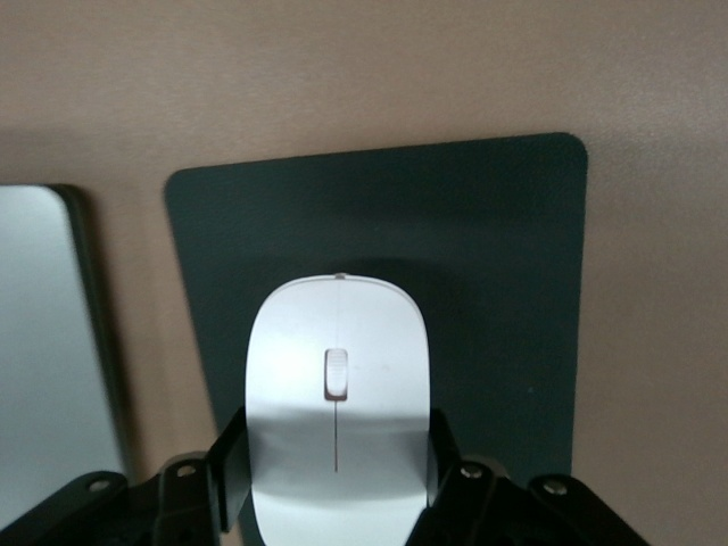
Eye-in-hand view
Operator: If you stretched a string from the spot at (288,180) straight to the spot at (239,468), how long would it be?
[a] 8 inches
[b] 4 inches
Robot: b
Operator: How far is the white mouse at (339,375) from the spot at (597,255)?
[a] 5 inches
[b] 3 inches
Robot: a
Operator: Which is at a greater distance from the camera, the spot at (239,468) or the spot at (598,145)?
[a] the spot at (239,468)
[b] the spot at (598,145)
Robot: b
Operator: How far is the spot at (598,145) located from the spot at (658,180)?
[a] 1 inch
[b] 2 inches
Robot: a
Operator: Distance of the spot at (597,255) from the lens?
[a] 7 inches
[b] 4 inches
[c] 2 inches
Robot: a
Operator: Work out how far the spot at (658,180) is from the camera's viewpoint.
[a] 13 inches
[b] 7 inches
[c] 27 inches
Robot: b
Operator: depth of the white mouse at (339,375)
[a] 5 inches
[b] 2 inches
Robot: a
